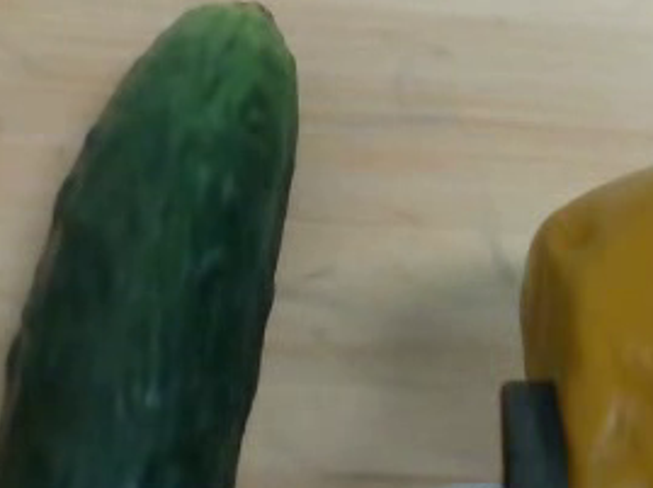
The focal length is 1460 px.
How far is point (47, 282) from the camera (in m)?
0.241
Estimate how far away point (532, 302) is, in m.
0.206
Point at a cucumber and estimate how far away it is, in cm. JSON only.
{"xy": [132, 372], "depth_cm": 22.9}
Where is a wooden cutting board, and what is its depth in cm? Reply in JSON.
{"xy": [520, 20], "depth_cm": 30.5}
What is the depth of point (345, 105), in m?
0.292
